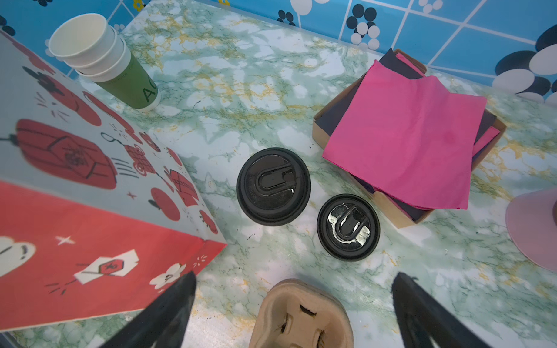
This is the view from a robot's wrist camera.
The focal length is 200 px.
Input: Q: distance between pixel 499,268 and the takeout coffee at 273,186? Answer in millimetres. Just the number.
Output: 339
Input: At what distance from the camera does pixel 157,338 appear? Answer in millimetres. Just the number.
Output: 77
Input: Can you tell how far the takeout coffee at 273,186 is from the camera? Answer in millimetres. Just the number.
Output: 227
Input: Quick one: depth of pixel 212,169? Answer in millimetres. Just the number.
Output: 383
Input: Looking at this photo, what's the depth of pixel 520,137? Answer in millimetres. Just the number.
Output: 317
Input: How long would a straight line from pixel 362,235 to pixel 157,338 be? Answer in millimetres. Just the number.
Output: 250
